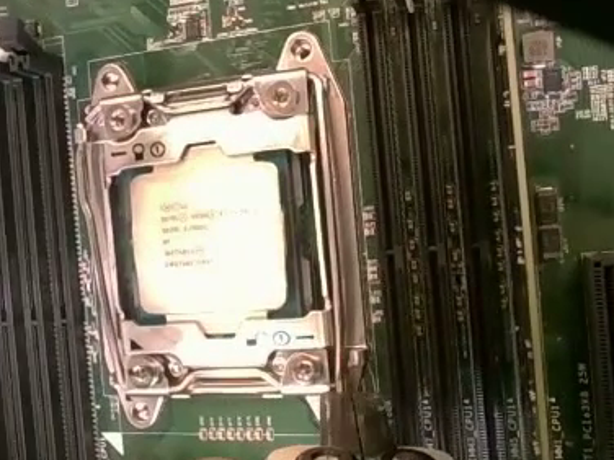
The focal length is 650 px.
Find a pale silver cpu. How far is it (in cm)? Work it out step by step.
Position in the image: (219, 193)
Endpoints: (198, 85), (251, 393)
Size in pixels = √((251 - 198)² + (393 - 85)²) = 313 px
Actual size ≈ 8.2 cm
Depth = focal length · actual size / size in pixels = 650 · 8.2 / 313 = 17.0 cm
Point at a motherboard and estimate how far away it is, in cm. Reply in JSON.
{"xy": [327, 168], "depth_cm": 16.2}
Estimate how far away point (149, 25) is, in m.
0.18
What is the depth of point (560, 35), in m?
0.15
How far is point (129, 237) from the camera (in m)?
0.17
